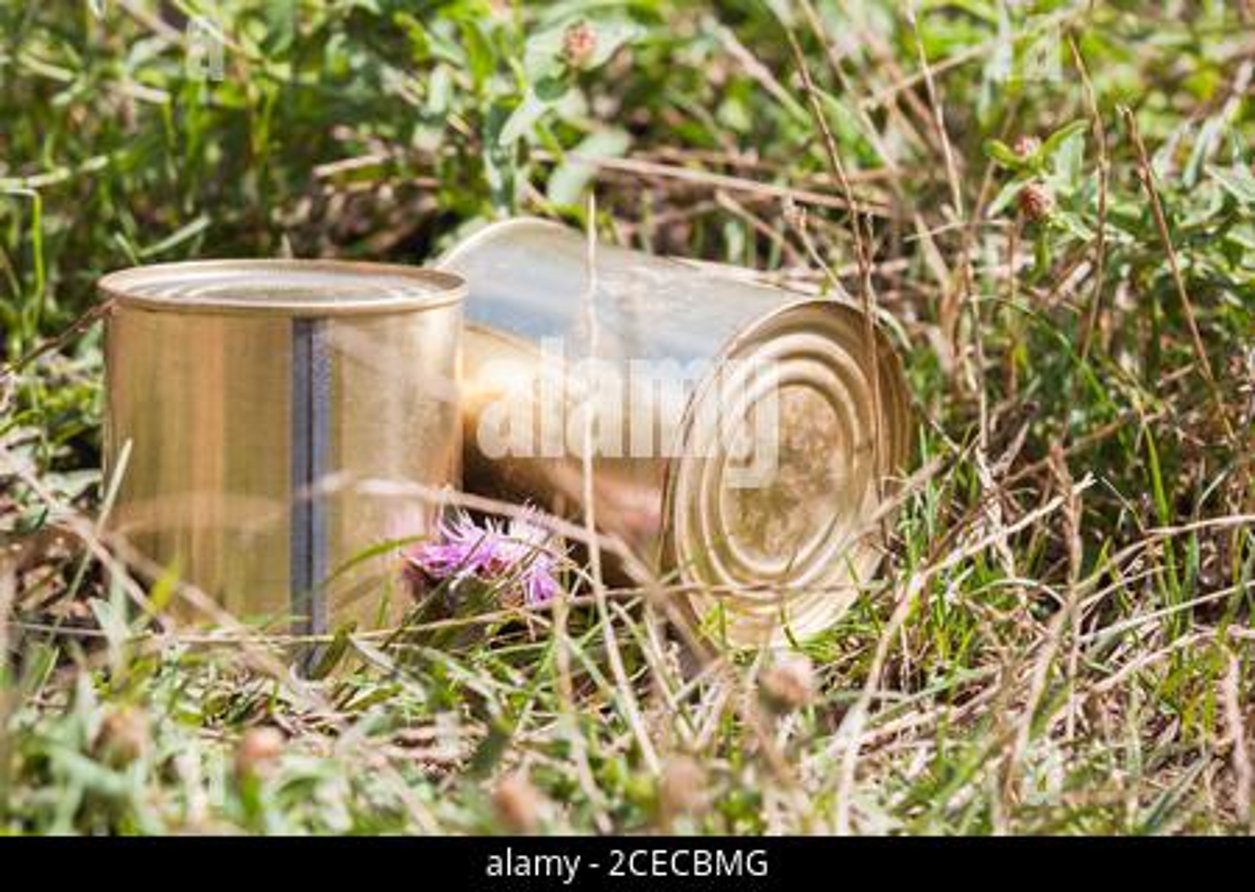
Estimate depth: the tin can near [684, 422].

606 millimetres

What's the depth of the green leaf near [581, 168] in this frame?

739 millimetres

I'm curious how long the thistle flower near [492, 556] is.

28 millimetres

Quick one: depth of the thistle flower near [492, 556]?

608 millimetres

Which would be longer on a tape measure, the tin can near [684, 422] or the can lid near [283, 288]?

the tin can

